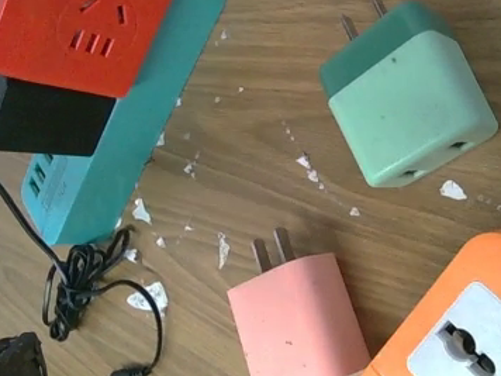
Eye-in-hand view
Suppose the image is mirrored so that its top and bottom trade places. Is the teal power strip then on the left or right side? Left
After the wrist spins the camera 180 degrees about its viewing axis, where does the black plug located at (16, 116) appear, right or left? Right
To reach the pink plug adapter located at (293, 316) starting at the black plug, which would be the wrong way to move in the image, left or right? Left
Asked to hand over the right-hand one of the two as seen in the picture, which would you give, the pink plug adapter located at (293, 316) or the teal power strip? The pink plug adapter
If the true camera distance of the green adapter located at (410, 106) were mistakenly recorded as the distance of the teal power strip, would the recorded value for the teal power strip be too low or too high? Too low
Towing the teal power strip and the green adapter located at (410, 106) away from the lens together, is the teal power strip the trailing one? No
